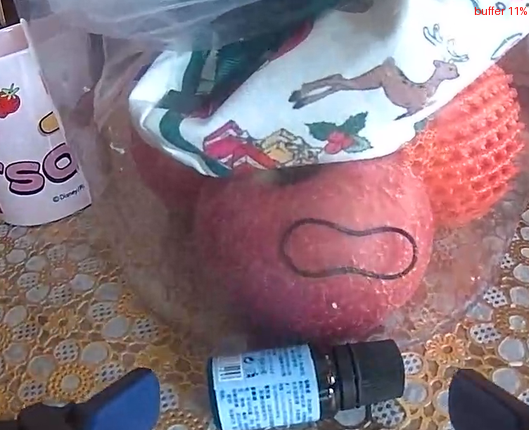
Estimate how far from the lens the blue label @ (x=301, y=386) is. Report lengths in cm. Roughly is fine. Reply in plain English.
From where the picture was taken, the blue label @ (x=301, y=386) is about 15 cm away.
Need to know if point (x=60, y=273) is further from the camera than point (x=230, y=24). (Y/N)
Y.
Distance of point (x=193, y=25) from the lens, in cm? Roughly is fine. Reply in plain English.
Point (x=193, y=25) is at a depth of 16 cm.
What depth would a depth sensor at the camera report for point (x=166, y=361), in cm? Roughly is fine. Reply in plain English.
The camera's distance to point (x=166, y=361) comes out to 18 cm.
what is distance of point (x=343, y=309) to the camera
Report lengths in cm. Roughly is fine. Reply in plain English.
The distance between the lens and point (x=343, y=309) is 16 cm.
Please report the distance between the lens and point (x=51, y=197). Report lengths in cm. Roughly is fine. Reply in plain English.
Point (x=51, y=197) has a depth from the camera of 25 cm.
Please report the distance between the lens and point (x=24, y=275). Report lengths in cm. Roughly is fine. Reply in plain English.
In camera coordinates, point (x=24, y=275) has a depth of 23 cm.
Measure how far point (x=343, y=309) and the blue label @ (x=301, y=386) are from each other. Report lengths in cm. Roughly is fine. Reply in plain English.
Taking depth into account, point (x=343, y=309) and the blue label @ (x=301, y=386) are 3 cm apart.
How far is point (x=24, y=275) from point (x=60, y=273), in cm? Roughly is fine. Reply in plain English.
In the real scene, point (x=24, y=275) and point (x=60, y=273) are separated by 2 cm, point to point.
